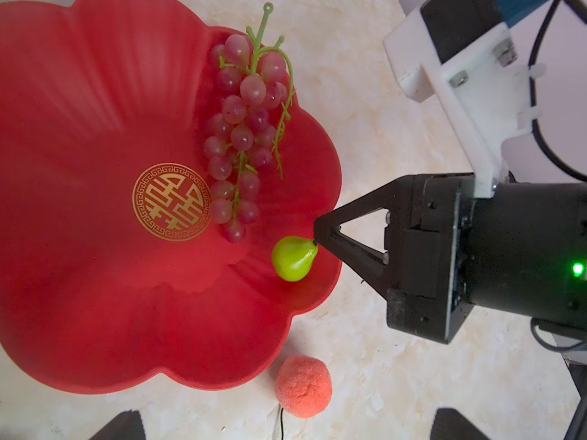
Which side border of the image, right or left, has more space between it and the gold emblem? right
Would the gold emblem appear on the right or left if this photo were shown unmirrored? left
